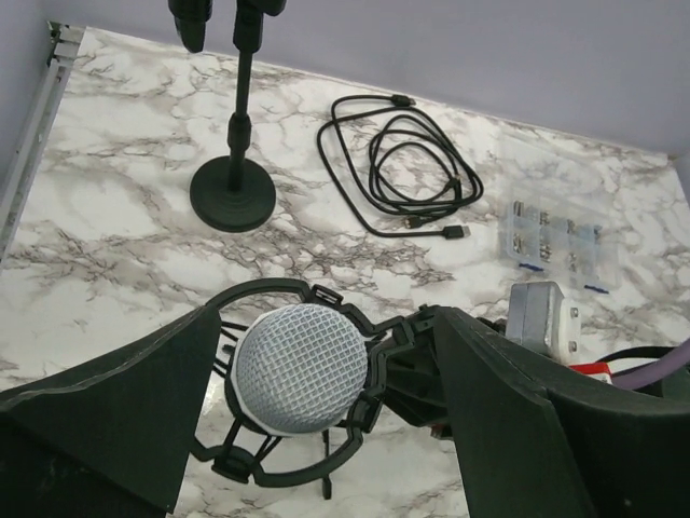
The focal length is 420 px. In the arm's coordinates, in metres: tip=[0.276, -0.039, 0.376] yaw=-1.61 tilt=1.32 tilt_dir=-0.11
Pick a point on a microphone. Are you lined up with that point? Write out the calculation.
Microphone: at (300, 362)
Where the gripper would land if lowered straight down: (249, 414)
Gap right in the image: about -0.010 m (measured in the arm's xy plane; from this camera angle, the point appears right of the landing spot)
Gap up in the image: about -0.016 m (measured in the arm's xy plane; from this camera angle, the point appears above the landing spot)
Image right, in the arm's axes = (cos(yaw), sin(yaw)) = (cos(-1.61), sin(-1.61)) = (-0.039, -0.999)
Image up, in the arm's axes = (-sin(yaw), cos(yaw)) = (0.999, -0.039)
Move = gap right * image right + gap up * image up = -0.010 * (-0.039, -0.999) + (-0.016) * (0.999, -0.039) = (-0.016, 0.011) m
New position = tip + move = (0.276, -0.039) + (-0.016, 0.011) = (0.260, -0.028) m
Distance to move = sqrt((-0.016)^2 + 0.011^2) = 0.019 m
Lined up (within 0.02 m)? 0.019 < 0.02, so yes
